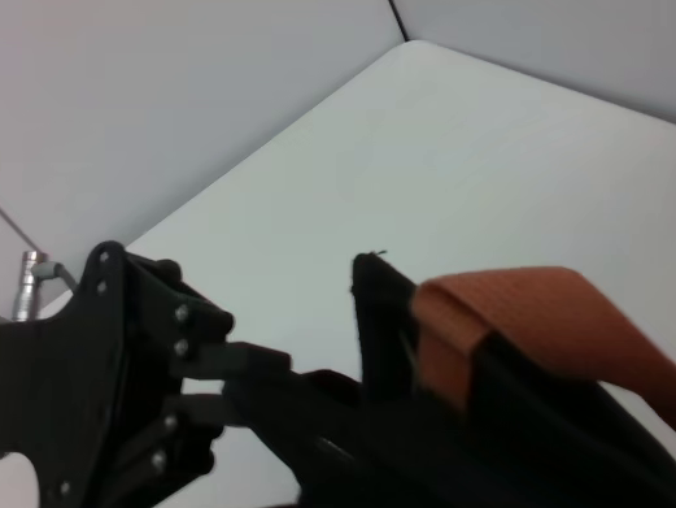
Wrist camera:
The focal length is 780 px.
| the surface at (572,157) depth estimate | 54.4 centimeters |
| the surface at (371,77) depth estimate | 75.5 centimeters |
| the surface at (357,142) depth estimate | 68.3 centimeters |
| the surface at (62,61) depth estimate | 64.3 centimeters |
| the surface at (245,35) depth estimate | 71.1 centimeters |
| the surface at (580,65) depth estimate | 57.3 centimeters |
